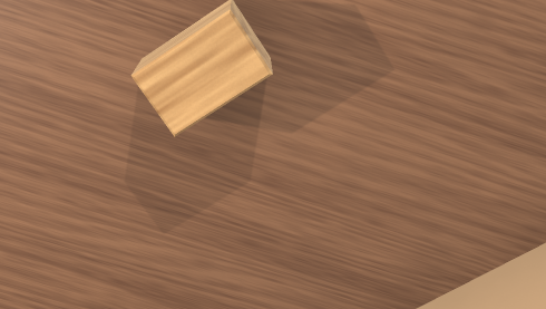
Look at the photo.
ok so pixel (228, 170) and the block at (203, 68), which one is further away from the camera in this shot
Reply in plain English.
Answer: Seen from the camera, of pixel (228, 170) and the block at (203, 68) the further one is pixel (228, 170).
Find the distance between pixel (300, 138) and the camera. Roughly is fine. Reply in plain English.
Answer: Pixel (300, 138) appears at a camera distance of 38 cm.
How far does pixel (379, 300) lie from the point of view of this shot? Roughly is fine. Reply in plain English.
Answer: The distance from the camera to pixel (379, 300) comes out to 41 cm.
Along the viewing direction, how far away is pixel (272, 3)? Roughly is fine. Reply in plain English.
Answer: The picture puts pixel (272, 3) at a depth of 36 cm.
